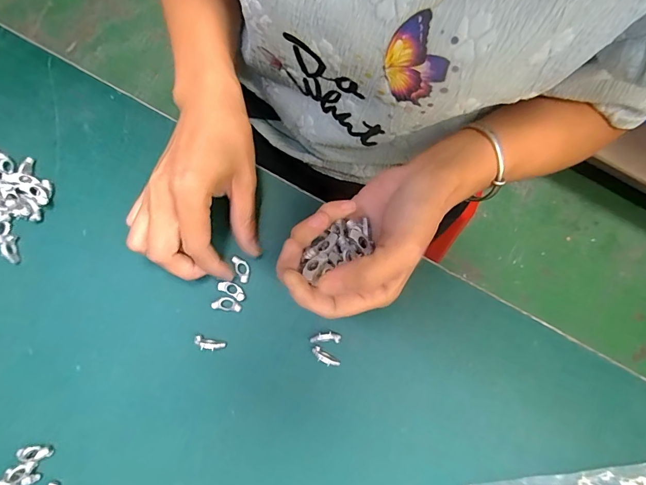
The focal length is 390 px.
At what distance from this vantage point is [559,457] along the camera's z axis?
0.258 m

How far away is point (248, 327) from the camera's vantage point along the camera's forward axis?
282 millimetres

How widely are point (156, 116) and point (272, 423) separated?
253 millimetres

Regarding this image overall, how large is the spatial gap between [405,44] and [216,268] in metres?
0.184

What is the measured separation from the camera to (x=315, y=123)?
330 mm

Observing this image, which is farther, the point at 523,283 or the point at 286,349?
the point at 523,283

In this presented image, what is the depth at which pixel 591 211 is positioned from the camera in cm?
104.9

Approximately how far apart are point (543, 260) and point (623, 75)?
0.921 meters

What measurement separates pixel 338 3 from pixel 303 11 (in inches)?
0.88

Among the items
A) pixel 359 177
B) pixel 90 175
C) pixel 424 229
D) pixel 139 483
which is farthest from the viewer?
pixel 359 177

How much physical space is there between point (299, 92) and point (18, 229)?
0.768ft

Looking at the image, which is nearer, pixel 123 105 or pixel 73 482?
pixel 73 482

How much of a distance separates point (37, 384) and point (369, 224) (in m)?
0.256

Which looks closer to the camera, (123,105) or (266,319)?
(266,319)

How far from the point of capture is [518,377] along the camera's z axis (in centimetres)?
26.9

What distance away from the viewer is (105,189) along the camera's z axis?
0.309 m

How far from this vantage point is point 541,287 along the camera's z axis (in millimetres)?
992

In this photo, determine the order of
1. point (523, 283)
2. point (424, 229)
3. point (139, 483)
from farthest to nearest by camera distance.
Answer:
point (523, 283)
point (139, 483)
point (424, 229)

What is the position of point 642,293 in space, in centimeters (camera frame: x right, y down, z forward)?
(87.2, 13.8, 98.7)

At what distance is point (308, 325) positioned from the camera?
282 millimetres

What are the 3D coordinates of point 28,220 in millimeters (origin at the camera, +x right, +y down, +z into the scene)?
(-215, -16, 301)

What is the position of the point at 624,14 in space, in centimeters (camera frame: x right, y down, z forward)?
(15.4, -11.7, 18.5)

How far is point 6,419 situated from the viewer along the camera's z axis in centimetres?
28.0
